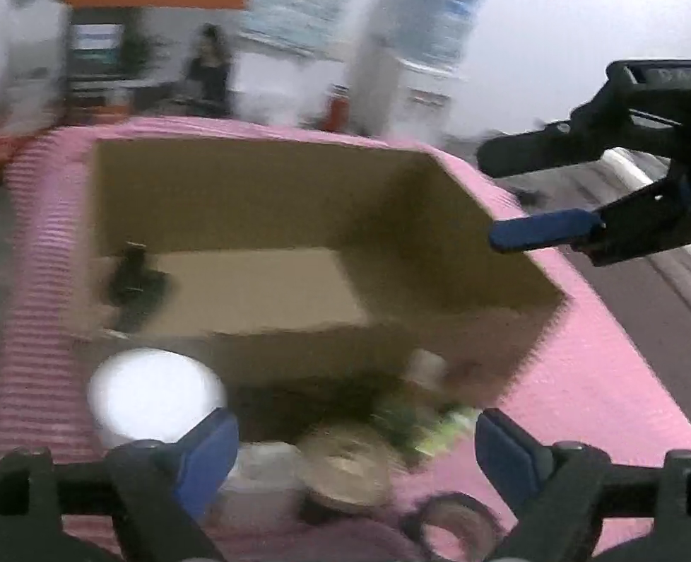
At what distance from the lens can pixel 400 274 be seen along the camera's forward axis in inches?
19.45

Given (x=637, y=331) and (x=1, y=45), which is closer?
(x=637, y=331)

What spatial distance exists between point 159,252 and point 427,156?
25.4cm

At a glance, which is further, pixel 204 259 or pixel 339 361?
pixel 204 259

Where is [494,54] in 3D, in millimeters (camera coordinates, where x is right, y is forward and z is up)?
(620, 2010, 951)

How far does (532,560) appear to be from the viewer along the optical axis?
0.06m

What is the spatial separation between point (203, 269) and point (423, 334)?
0.738 ft

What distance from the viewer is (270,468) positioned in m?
0.26

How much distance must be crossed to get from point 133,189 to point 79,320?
0.19 metres

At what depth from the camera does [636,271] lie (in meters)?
0.75

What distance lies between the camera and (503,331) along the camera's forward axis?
31.6cm

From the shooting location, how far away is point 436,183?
0.47 m

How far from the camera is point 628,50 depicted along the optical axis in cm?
213.5

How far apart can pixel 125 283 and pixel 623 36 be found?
8.343 feet

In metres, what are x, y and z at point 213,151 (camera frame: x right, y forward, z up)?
(-0.105, 0.402, 0.103)

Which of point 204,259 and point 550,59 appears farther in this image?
point 550,59

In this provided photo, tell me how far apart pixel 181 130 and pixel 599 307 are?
0.51m

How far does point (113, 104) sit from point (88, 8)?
252mm

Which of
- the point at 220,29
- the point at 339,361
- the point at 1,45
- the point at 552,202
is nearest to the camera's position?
the point at 339,361

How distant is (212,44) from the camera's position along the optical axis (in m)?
1.14

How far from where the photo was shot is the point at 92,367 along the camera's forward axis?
21.8 centimetres

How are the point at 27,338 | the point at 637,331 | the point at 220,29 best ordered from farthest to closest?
1. the point at 220,29
2. the point at 637,331
3. the point at 27,338

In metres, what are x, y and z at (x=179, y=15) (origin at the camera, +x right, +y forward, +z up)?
(-0.384, 1.063, 0.609)
